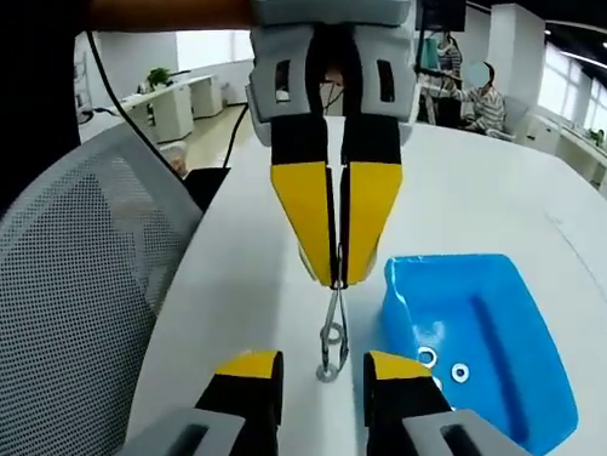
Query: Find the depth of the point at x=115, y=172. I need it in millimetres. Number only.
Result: 213
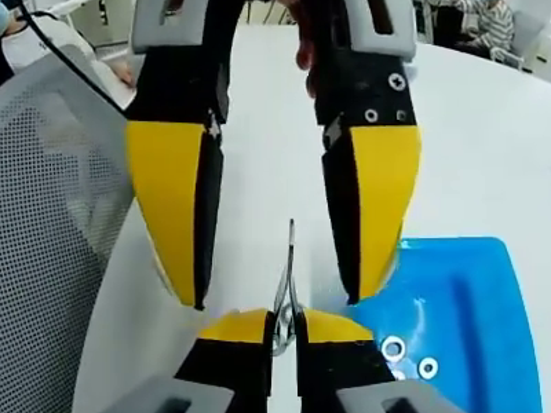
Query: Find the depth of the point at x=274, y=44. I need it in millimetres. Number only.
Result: 517
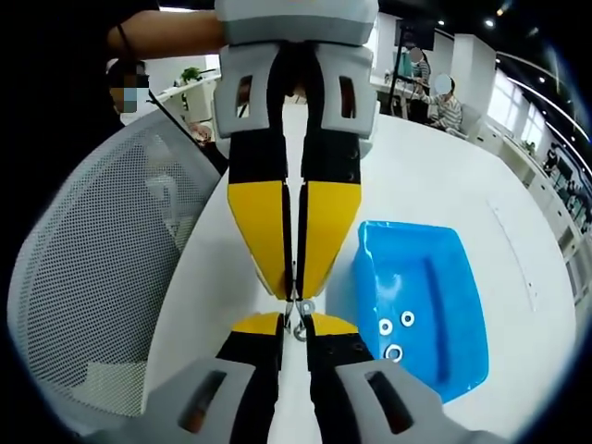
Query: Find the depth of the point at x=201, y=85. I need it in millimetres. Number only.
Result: 2220
